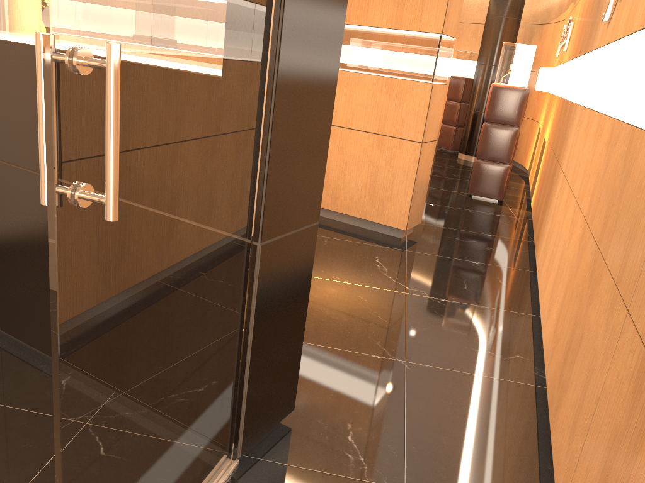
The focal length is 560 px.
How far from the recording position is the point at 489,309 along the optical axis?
3.98 m

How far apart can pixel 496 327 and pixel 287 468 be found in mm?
2001

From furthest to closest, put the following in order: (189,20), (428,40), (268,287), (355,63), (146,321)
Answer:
(355,63)
(428,40)
(268,287)
(146,321)
(189,20)

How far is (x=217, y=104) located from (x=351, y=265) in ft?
10.2

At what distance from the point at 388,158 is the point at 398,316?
1956 millimetres

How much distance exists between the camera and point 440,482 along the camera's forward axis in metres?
2.25

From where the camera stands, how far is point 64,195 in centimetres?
101

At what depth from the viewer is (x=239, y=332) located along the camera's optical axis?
6.38 feet

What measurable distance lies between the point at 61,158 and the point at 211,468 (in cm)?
138

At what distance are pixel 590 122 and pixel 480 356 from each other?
5.30 ft

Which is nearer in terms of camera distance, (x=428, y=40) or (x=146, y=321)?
(x=146, y=321)

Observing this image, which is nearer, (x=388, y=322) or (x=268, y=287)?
(x=268, y=287)

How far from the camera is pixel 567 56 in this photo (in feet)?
22.0

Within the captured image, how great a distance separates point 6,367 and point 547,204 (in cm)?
438

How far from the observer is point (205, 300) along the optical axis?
1641 mm

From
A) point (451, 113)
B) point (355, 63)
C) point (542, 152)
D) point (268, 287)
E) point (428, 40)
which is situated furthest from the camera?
point (451, 113)

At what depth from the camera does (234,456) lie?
2234 mm

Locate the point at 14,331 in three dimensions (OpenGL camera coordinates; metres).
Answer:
(-1.51, -0.44, -2.74)

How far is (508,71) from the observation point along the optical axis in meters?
7.01

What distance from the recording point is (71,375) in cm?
114

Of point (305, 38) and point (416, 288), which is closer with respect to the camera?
point (305, 38)

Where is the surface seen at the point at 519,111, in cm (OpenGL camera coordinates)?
(249, 164, -706)

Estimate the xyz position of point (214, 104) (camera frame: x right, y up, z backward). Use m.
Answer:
(-0.28, 0.36, -1.45)
